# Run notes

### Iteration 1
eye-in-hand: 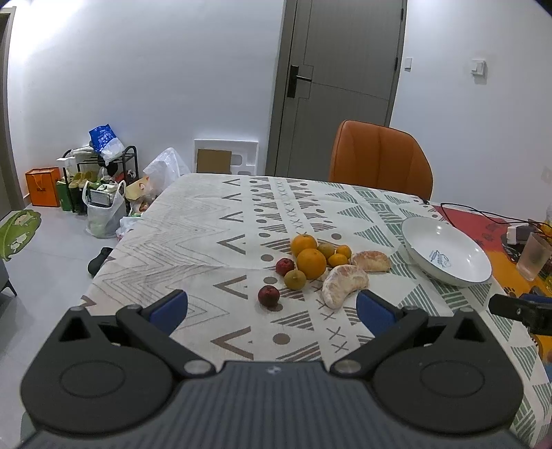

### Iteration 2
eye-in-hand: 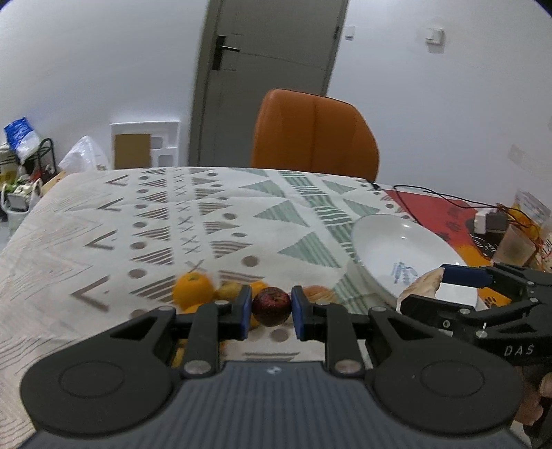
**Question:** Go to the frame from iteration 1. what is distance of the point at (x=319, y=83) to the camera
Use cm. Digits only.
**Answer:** 156.8

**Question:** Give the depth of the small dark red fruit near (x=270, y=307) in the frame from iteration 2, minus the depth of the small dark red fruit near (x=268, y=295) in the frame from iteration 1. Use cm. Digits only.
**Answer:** -17.2

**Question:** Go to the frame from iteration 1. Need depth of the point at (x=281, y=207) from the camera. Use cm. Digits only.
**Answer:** 52.2

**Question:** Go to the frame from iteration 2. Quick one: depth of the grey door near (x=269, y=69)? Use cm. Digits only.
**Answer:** 142.6

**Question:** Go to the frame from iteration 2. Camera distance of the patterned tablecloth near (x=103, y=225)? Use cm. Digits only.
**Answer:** 29.2

